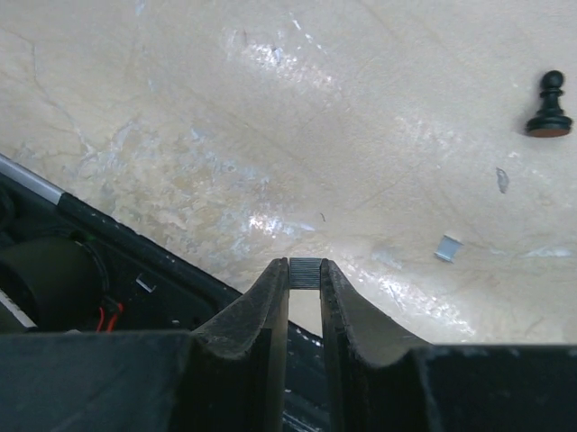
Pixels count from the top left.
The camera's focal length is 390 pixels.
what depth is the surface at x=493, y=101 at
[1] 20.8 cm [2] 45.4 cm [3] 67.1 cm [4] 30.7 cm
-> 1
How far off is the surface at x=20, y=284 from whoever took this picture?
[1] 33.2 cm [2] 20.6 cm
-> 2
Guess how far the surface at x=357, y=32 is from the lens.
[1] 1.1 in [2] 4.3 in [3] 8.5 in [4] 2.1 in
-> 3
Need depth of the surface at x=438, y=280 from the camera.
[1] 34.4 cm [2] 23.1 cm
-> 2
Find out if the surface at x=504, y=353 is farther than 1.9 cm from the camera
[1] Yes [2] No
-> 1
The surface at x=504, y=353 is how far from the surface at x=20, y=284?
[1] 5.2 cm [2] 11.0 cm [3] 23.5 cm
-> 3
